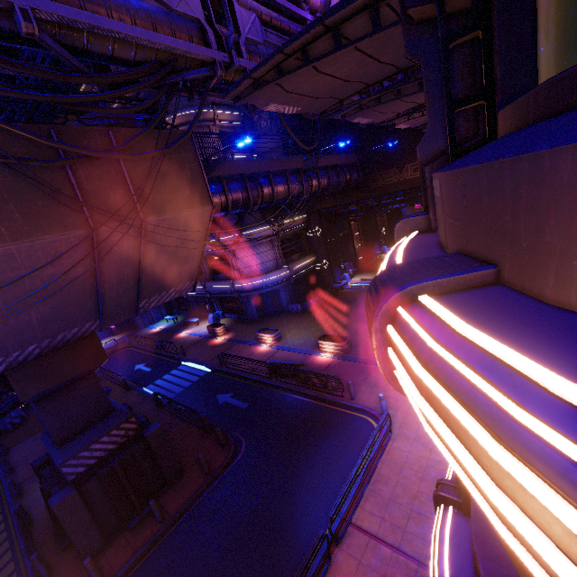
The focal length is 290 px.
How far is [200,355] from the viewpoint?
2495 centimetres

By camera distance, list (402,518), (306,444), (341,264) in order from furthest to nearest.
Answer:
(341,264) → (306,444) → (402,518)

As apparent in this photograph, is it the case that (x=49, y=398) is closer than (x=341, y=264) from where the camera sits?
Yes

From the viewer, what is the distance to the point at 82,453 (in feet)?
34.9

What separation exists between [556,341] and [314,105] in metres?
8.85

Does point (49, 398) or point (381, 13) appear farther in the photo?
point (49, 398)

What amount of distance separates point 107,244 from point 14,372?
526 centimetres

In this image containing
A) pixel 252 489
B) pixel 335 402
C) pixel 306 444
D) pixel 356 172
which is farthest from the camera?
pixel 356 172

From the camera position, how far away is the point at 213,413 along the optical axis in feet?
56.0

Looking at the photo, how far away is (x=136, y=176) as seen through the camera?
29.6 feet

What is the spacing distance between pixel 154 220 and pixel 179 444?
11735 millimetres

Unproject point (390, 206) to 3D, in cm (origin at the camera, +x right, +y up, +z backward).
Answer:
(1069, 862, -3014)

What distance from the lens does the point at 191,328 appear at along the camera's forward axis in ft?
107

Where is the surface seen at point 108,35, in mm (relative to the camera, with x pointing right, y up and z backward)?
(-3444, 4842, -5523)

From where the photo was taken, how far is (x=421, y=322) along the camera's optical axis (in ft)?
4.83

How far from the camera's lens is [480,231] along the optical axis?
5.63 feet

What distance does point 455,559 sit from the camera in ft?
13.8

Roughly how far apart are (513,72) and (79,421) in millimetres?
14678

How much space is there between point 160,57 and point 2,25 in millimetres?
2910

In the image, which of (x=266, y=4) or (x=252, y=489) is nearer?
(x=266, y=4)

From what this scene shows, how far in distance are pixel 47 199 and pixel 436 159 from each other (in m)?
8.85

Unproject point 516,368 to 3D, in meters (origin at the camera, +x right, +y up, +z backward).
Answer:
(0.76, -0.27, -0.96)

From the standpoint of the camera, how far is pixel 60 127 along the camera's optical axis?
24.9ft
